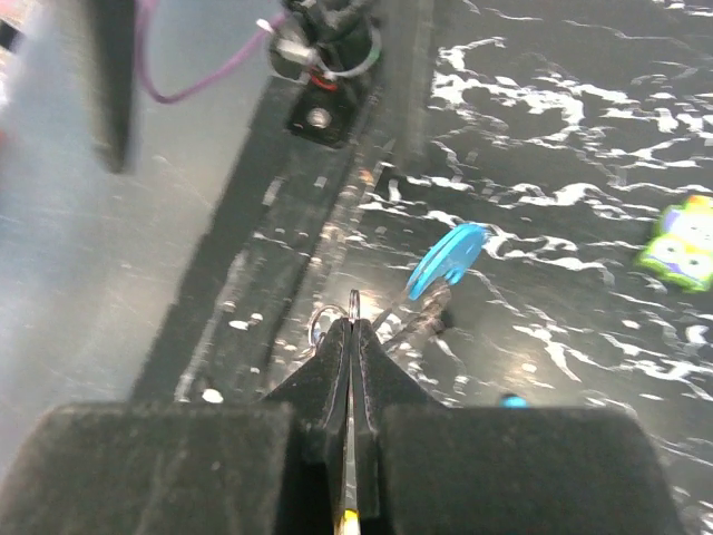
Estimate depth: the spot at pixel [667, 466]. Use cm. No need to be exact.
34 centimeters

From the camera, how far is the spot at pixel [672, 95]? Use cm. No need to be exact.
38 centimeters

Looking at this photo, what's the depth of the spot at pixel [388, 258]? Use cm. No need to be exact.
42 centimeters

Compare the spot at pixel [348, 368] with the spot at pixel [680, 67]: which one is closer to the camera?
the spot at pixel [348, 368]

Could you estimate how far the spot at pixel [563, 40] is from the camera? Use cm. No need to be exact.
41 centimeters

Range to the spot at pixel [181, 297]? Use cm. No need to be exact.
46 centimeters

